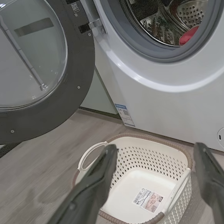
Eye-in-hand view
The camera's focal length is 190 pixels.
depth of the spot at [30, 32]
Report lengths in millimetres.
About 477 mm
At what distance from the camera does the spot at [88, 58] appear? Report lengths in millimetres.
About 594 mm
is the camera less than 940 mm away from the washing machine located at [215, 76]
Yes
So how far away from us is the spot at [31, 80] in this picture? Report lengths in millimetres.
About 509 mm
